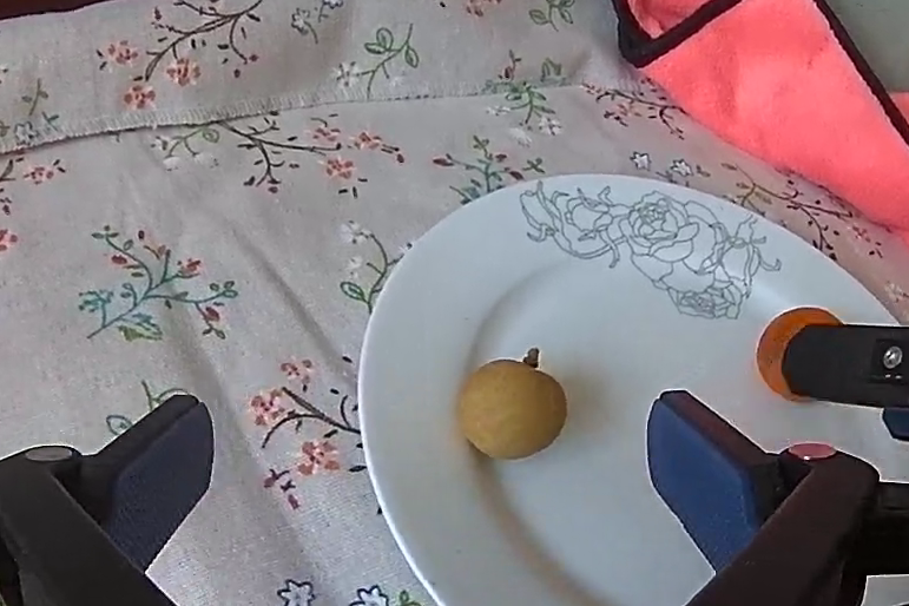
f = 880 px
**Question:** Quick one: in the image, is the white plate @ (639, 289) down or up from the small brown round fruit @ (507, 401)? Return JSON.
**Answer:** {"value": "up"}

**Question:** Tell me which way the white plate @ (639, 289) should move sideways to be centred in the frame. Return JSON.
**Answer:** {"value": "left"}

